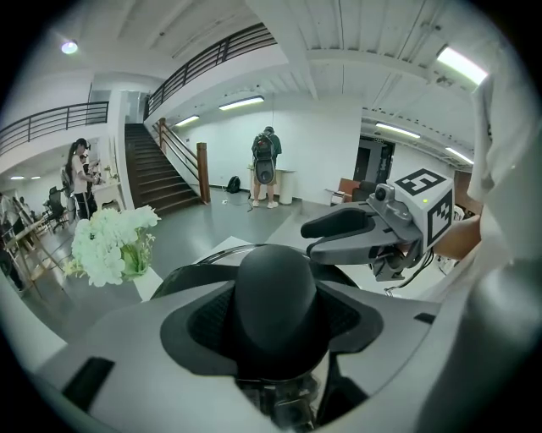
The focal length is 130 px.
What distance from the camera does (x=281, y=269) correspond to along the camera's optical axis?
10.3 cm

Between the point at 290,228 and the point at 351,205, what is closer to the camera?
the point at 351,205

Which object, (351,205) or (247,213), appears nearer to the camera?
(351,205)

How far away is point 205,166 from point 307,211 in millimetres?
2439

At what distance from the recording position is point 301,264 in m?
0.108

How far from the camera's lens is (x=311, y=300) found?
8.7 cm

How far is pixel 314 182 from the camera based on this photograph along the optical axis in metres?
2.817

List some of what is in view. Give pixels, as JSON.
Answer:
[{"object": "backpack", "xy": [267, 167]}]

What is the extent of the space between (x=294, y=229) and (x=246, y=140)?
8.754ft

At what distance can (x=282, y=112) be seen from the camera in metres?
2.492

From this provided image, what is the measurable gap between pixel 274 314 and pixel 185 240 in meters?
1.826

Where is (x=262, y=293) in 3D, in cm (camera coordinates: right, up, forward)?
(-0.8, -5.6, 8.6)

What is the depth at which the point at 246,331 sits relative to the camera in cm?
6.8

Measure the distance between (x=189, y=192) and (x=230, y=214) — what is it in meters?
1.289

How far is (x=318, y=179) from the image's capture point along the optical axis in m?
2.758

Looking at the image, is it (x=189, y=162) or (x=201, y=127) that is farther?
(x=201, y=127)

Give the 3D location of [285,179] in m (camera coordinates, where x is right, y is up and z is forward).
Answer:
(0.262, 0.825, 2.622)

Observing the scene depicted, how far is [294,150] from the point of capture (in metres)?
2.736
